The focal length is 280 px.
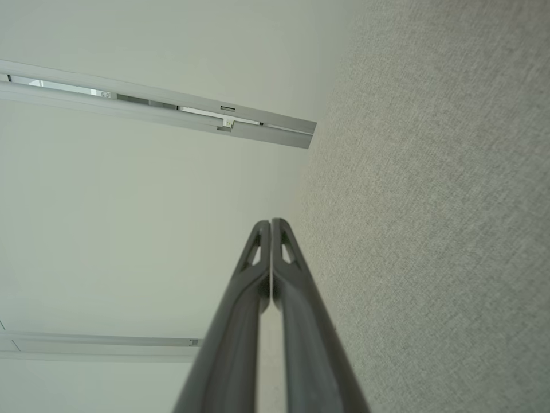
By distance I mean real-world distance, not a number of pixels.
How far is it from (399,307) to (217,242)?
775 mm

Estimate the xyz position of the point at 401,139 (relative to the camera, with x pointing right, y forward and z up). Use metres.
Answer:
(0.095, 0.217, 0.050)

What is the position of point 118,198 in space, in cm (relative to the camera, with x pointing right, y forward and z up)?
(-44.7, 78.6, 2.2)

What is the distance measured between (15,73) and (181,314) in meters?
0.931

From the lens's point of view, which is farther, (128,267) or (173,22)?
(128,267)

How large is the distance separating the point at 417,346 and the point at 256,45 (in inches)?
24.61

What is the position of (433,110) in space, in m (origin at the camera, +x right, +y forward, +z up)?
(0.105, 0.190, 0.063)

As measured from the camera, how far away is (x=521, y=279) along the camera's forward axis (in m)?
0.130

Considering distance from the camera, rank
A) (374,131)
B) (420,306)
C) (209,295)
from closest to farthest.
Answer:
(420,306)
(374,131)
(209,295)

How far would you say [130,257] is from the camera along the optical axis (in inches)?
36.16

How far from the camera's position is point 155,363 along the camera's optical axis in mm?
1236

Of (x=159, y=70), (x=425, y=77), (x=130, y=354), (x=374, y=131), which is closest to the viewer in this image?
(x=425, y=77)

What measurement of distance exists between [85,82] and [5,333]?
1.156m

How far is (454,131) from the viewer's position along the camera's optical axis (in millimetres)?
173

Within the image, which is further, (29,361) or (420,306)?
(29,361)

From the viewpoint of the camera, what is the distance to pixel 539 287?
12.3 centimetres

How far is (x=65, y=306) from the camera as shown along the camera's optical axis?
101.9cm

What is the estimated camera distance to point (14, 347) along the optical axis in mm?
1120

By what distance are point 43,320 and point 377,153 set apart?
1.385 meters

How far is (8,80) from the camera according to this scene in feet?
1.912

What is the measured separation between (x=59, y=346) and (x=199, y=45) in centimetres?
133.1

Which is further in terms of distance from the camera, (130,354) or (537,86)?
(130,354)

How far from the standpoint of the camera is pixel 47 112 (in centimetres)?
63.3
